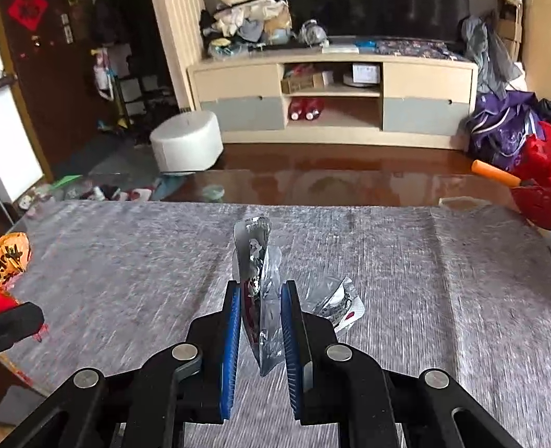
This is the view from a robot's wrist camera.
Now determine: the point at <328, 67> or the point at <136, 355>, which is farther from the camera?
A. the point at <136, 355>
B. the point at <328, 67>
B
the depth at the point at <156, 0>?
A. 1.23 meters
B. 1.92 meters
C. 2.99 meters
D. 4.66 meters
A
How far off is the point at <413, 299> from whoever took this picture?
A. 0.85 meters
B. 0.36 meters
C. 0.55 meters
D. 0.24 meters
B
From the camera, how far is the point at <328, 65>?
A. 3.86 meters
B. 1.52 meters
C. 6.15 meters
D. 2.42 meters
B
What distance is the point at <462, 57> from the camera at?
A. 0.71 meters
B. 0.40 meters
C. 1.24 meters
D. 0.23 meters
C
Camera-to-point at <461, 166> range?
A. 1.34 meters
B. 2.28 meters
A
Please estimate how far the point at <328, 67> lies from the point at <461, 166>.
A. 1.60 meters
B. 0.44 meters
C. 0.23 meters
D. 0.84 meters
D
